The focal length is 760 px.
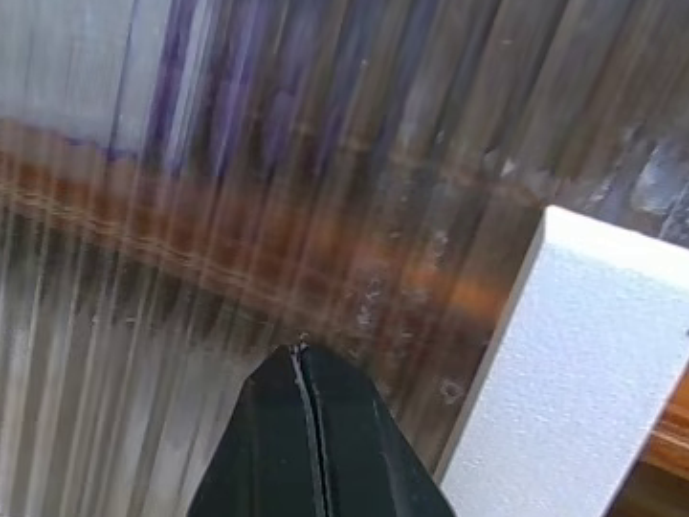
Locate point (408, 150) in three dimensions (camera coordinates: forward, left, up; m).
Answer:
(0.117, -0.009, 0.016)

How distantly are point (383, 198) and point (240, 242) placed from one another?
0.085ft

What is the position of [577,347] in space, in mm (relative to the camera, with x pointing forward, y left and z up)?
(98, -29, -11)

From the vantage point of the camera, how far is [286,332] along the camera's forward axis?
12.7 centimetres

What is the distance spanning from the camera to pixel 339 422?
0.09 m

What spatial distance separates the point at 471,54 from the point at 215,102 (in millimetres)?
40

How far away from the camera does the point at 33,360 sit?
0.530 ft

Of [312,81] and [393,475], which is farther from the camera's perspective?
[312,81]

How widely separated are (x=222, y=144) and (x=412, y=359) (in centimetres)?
4.7

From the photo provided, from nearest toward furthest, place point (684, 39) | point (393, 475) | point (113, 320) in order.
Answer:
point (393, 475)
point (684, 39)
point (113, 320)

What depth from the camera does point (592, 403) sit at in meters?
0.10

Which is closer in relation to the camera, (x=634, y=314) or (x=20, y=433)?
(x=634, y=314)

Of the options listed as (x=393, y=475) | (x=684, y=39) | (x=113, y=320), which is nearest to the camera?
(x=393, y=475)

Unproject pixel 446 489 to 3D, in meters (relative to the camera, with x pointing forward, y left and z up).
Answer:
(0.108, -0.014, -0.033)

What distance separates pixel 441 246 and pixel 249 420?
4.5 cm

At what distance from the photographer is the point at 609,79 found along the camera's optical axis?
110 millimetres

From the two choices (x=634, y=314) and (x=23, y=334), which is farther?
(x=23, y=334)

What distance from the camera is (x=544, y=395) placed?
0.10 m

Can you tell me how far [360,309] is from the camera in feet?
0.41

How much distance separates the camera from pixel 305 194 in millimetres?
122

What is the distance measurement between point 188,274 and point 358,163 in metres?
0.04

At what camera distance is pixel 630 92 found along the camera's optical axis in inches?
4.32
